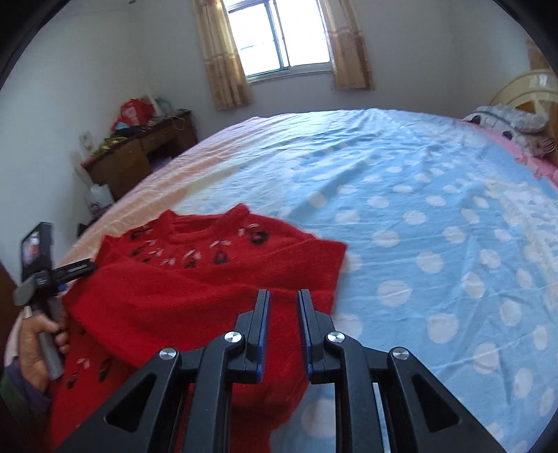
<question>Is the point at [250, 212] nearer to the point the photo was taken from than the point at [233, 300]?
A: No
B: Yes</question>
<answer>A: No</answer>
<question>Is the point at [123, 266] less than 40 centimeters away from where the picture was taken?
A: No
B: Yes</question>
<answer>B: Yes</answer>
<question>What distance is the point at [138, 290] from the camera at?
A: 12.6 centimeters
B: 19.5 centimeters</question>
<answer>B: 19.5 centimeters</answer>
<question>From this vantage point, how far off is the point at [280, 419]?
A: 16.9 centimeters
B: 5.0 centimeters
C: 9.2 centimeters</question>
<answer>C: 9.2 centimeters</answer>
